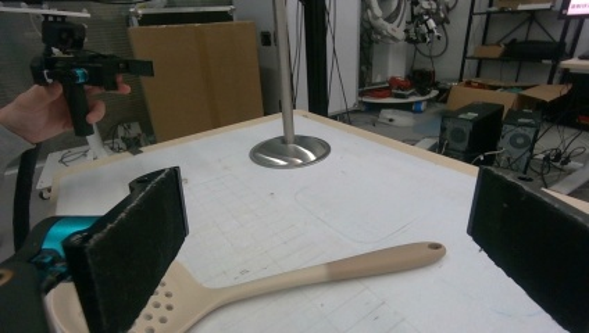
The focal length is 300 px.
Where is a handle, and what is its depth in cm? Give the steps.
Position in the image: (406, 257)
Endpoints: (220, 294), (445, 249)
Apparent size = sqrt((445 - 220)^2 + (294 - 249)^2) = 229 px
Actual size ≈ 21.0 cm
Distance from the camera = focal length * actual size / apparent size = 300 * 21.0 / 229 = 27.5 cm
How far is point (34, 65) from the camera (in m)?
0.347
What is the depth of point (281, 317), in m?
0.244
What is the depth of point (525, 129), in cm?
143.8
